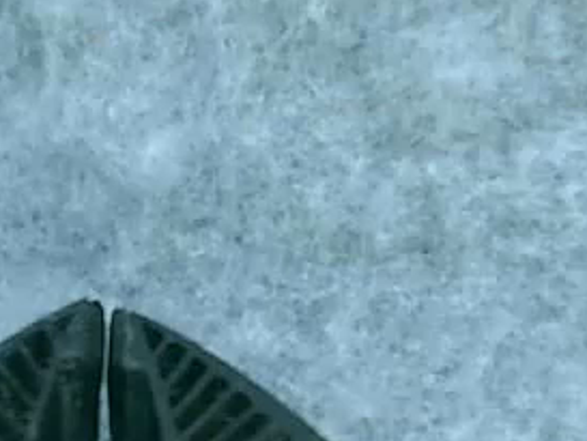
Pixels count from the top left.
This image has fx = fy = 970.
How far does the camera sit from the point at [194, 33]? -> 13.5 centimetres.
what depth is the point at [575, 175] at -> 13.7 centimetres.
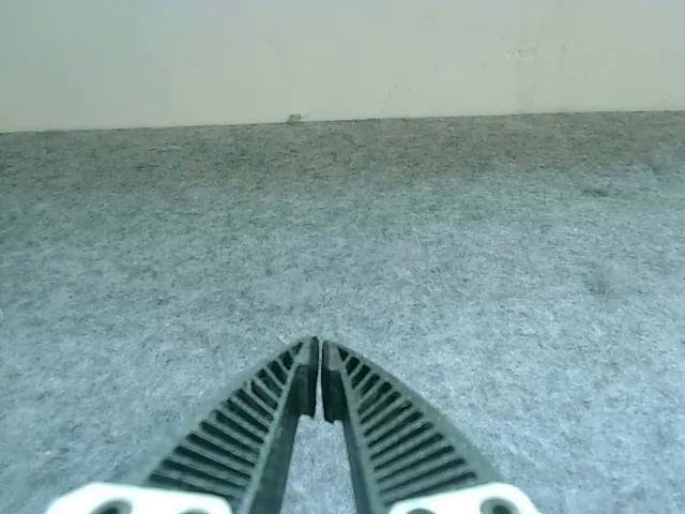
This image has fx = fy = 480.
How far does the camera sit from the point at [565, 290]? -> 26.9 centimetres.
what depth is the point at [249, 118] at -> 41.6 centimetres.
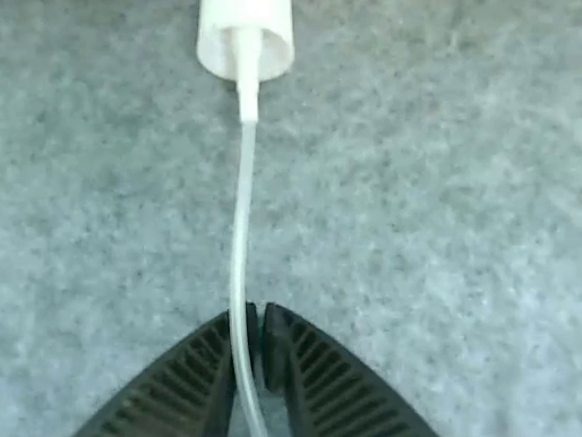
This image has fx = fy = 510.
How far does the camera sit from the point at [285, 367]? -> 10.9 centimetres.
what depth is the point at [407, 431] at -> 8.4 centimetres.
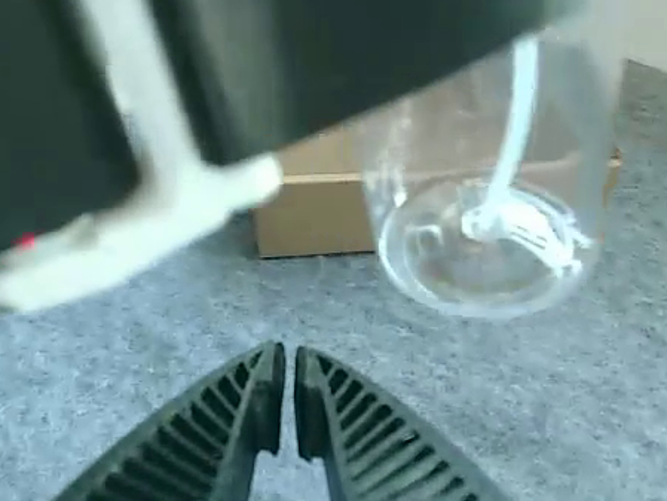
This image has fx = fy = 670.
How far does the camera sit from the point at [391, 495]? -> 9.0 centimetres.
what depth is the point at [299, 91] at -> 6.2 centimetres.
